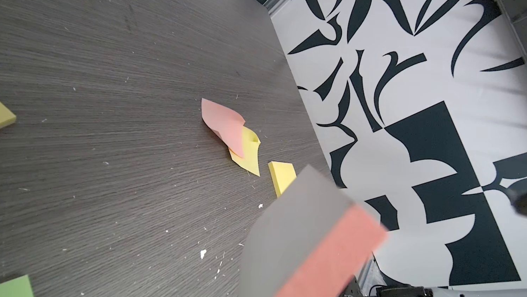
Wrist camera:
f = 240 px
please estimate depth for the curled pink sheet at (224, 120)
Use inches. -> Estimated at 13.9 inches.
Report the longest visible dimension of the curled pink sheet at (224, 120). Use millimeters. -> About 81 millimeters.
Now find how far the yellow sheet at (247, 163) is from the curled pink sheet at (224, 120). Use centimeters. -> I'd say 7.5 centimeters.
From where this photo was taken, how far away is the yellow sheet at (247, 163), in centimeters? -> Close to 38.5 centimeters.
